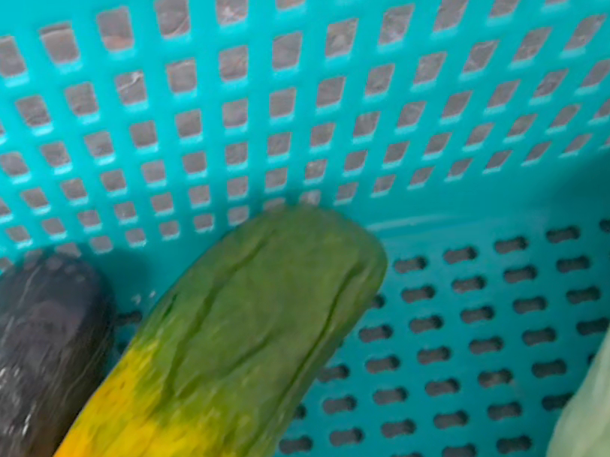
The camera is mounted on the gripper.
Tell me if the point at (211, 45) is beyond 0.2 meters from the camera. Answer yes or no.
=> No.
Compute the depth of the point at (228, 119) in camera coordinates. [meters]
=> About 0.121 meters.
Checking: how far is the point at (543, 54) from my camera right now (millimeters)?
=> About 134 millimeters.
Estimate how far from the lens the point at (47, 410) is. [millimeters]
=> About 116 millimeters.
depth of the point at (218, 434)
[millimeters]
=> About 112 millimeters.
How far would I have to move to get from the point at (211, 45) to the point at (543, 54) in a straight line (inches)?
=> About 2.9 inches.
